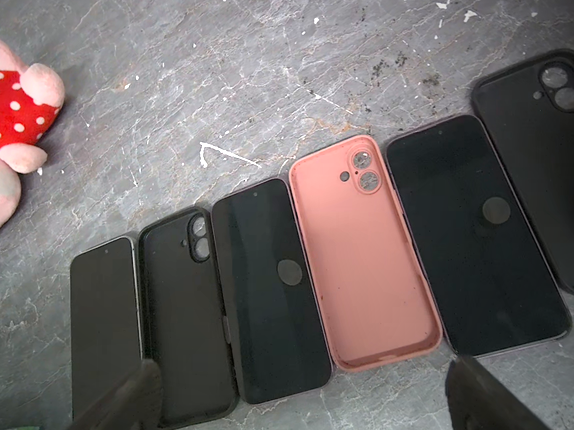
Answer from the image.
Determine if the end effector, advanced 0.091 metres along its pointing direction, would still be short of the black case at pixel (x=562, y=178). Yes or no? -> yes
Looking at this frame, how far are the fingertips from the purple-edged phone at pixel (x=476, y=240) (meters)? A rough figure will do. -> 0.18 metres
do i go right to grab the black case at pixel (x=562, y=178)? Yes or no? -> yes
